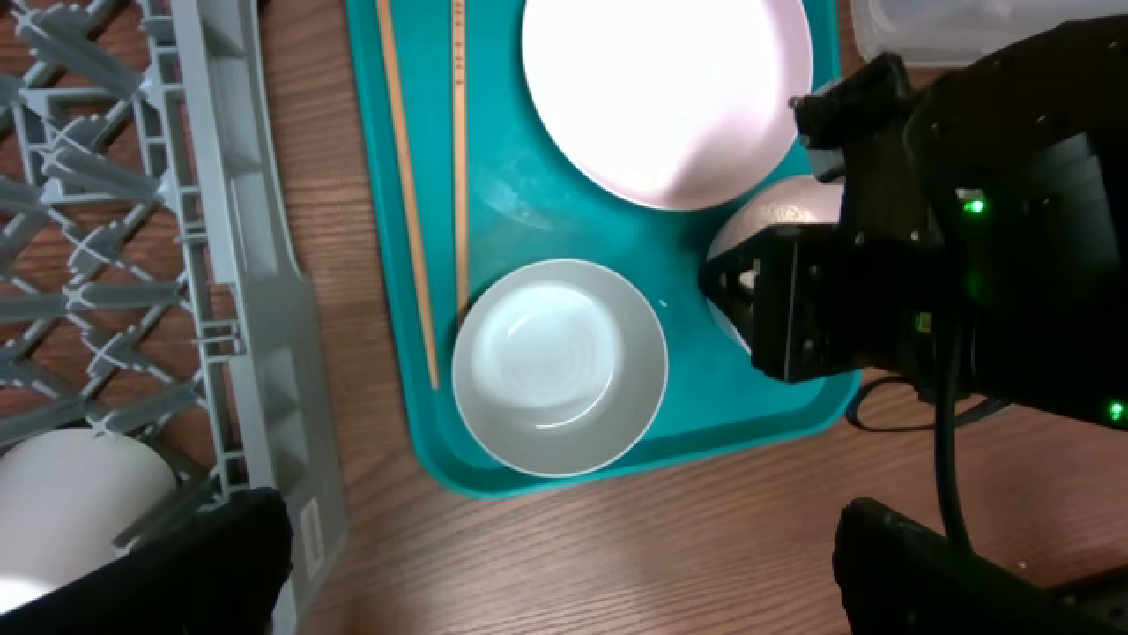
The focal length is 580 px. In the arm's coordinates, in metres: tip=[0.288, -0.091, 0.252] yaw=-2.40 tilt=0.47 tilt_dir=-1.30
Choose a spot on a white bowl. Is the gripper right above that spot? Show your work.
White bowl: pixel (561, 360)
Spot straight below the gripper: (469, 360)
Gap right in the picture: about 0.057 m
Gap up in the picture: about -0.002 m
Picture right, in the arm's axes = (cos(yaw), sin(yaw)) = (cos(-2.40), sin(-2.40)) = (-0.737, -0.675)
Picture up, in the arm's axes = (-sin(yaw), cos(yaw)) = (0.675, -0.737)
Move = gap right * picture right + gap up * picture up = 0.057 * (-0.737, -0.675) + (-0.002) * (0.675, -0.737) = (-0.043, -0.037) m
Goal = tip + move = (0.288, -0.091) + (-0.043, -0.037) = (0.245, -0.128) m
Length of the move = sqrt((-0.043)^2 + (-0.037)^2) = 0.057 m
Lined up (within 0.02 m)? 0.057 >= 0.02, so no
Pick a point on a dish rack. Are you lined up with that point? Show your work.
Dish rack: pixel (259, 344)
Spot straight below the gripper: (469, 360)
Gap right in the picture: about -0.092 m
Gap up in the picture: about 0.016 m
Picture right, in the arm's axes = (cos(yaw), sin(yaw)) = (cos(-2.40), sin(-2.40)) = (-0.737, -0.675)
Picture up, in the arm's axes = (-sin(yaw), cos(yaw)) = (0.675, -0.737)
Move = gap right * picture right + gap up * picture up = -0.092 * (-0.737, -0.675) + 0.016 * (0.675, -0.737) = (0.079, 0.050) m
Goal = tip + move = (0.288, -0.091) + (0.079, 0.050) = (0.367, -0.041) m
Length of the move = sqrt(0.079^2 + 0.050^2) = 0.093 m
Lined up (within 0.02 m)? 0.093 >= 0.02, so no
